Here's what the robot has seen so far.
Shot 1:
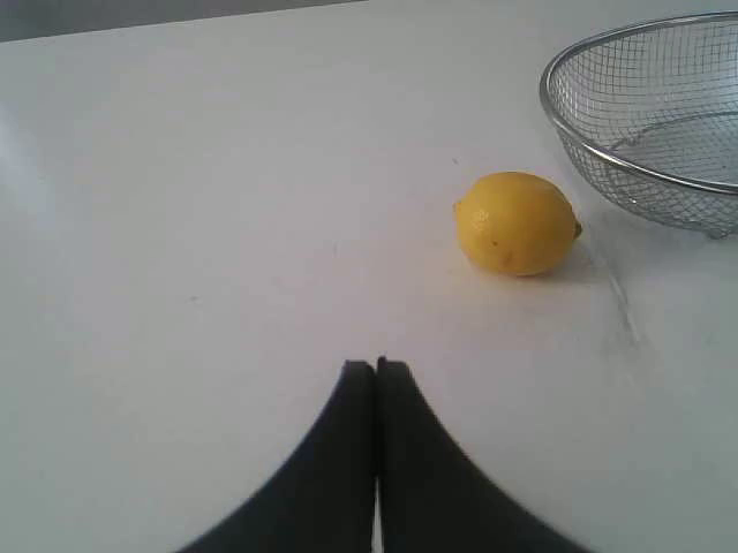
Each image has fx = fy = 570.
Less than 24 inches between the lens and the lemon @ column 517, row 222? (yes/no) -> Yes
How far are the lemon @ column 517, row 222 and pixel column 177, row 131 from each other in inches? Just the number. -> 11.9
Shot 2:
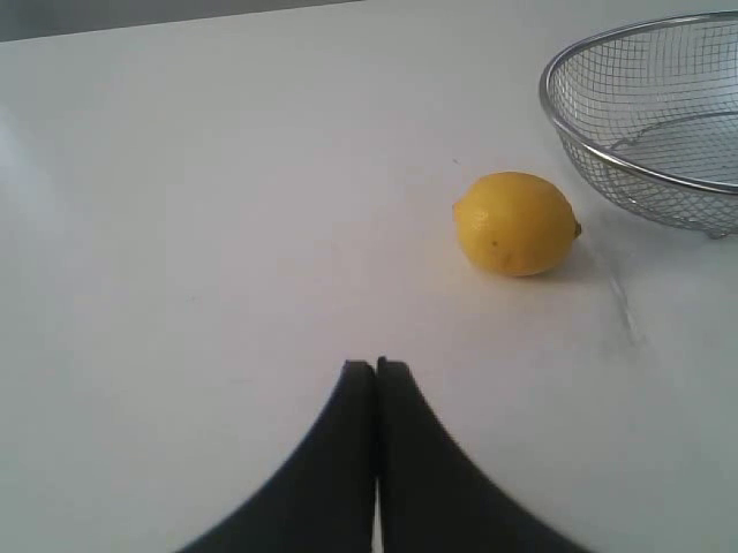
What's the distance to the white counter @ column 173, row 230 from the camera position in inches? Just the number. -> 14.3
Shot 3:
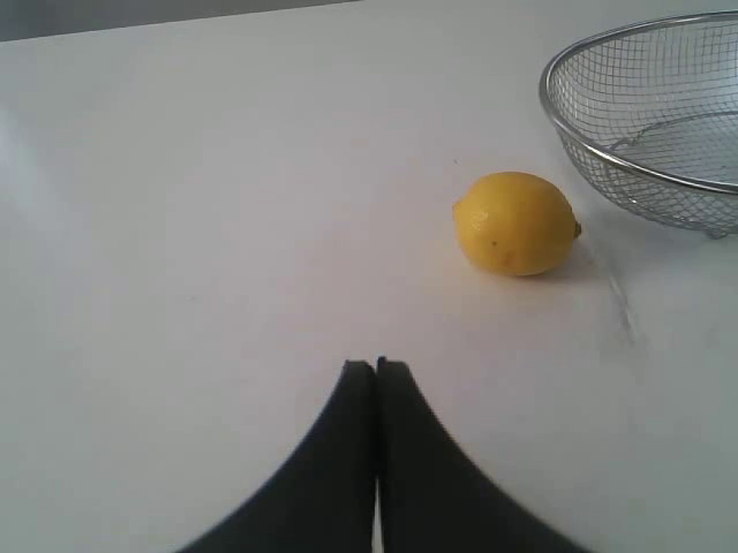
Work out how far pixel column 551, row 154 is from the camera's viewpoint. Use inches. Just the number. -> 15.9
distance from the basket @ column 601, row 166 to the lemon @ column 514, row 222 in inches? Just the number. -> 2.6
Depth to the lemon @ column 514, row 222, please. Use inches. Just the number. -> 11.0
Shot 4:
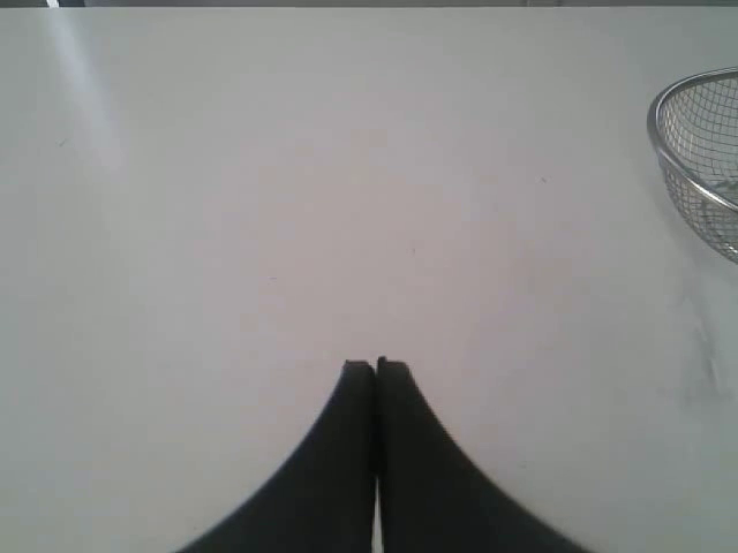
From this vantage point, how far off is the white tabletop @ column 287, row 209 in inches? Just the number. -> 14.8
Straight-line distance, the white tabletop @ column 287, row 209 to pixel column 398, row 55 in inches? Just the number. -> 10.4
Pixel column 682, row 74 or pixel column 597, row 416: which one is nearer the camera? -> pixel column 597, row 416
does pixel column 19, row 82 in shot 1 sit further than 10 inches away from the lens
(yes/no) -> Yes
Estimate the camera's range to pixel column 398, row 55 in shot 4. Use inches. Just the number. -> 22.2
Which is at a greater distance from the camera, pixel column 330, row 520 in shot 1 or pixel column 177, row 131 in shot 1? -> pixel column 177, row 131 in shot 1
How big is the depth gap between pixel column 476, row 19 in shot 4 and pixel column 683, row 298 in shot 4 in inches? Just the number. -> 12.4
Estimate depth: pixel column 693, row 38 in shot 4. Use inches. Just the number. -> 22.6
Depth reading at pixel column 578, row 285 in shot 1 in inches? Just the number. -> 12.1
